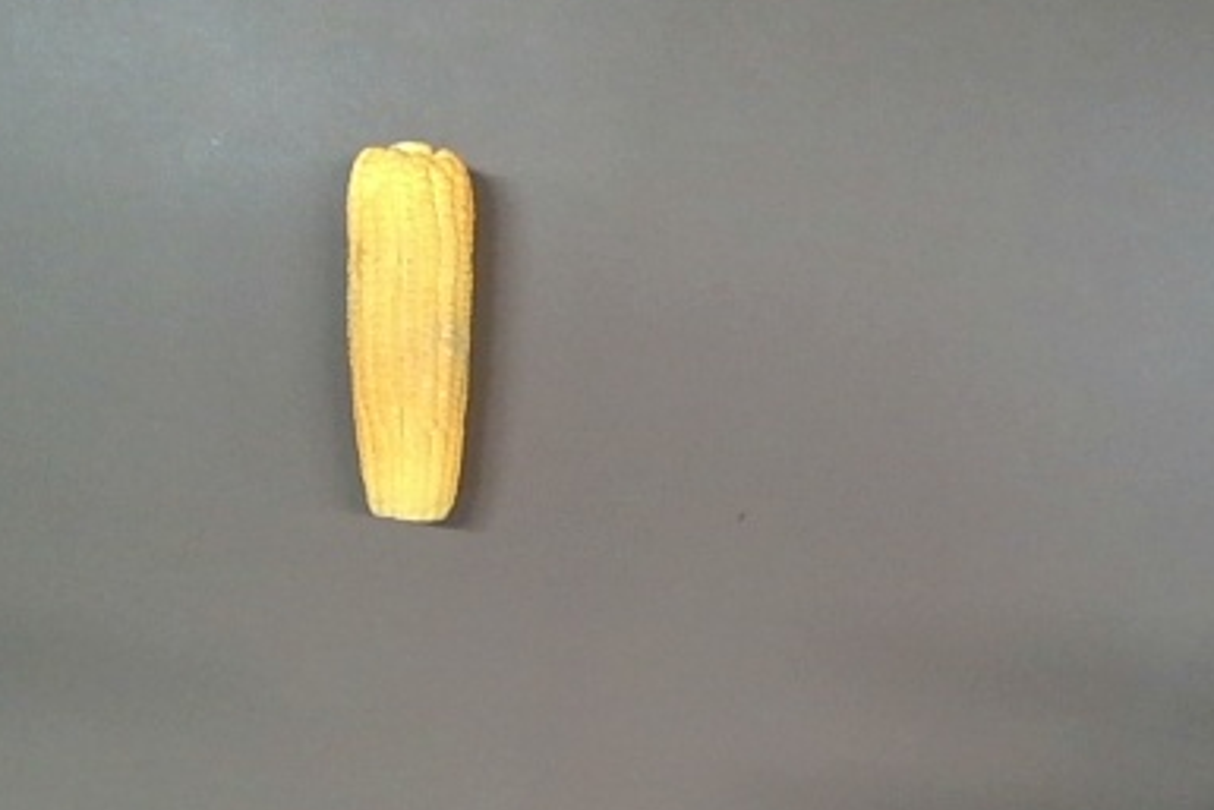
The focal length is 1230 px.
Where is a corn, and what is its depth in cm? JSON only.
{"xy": [408, 193], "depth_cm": 48.6}
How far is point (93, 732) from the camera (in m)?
0.58
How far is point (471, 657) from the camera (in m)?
0.57
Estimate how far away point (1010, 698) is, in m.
0.57
